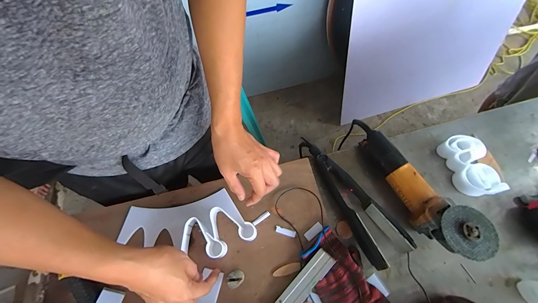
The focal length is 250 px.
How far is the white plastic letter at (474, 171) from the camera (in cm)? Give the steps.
Opposite edges: (454, 135), (486, 195)
Actual size ≈ 14.4 cm
Apparent size = √((486 − 454)² + (195 − 135)²) = 68 px
Depth = focal length × actual size / apparent size = 250 × 14.4 / 68 = 52.9 cm
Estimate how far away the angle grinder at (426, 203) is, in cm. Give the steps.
Opposite edges: (345, 135), (494, 254)
Actual size ≈ 38.6 cm
Apparent size = √((494 − 345)² + (254 − 135)²) = 191 px
Depth = focal length × actual size / apparent size = 250 × 38.6 / 191 = 50.5 cm
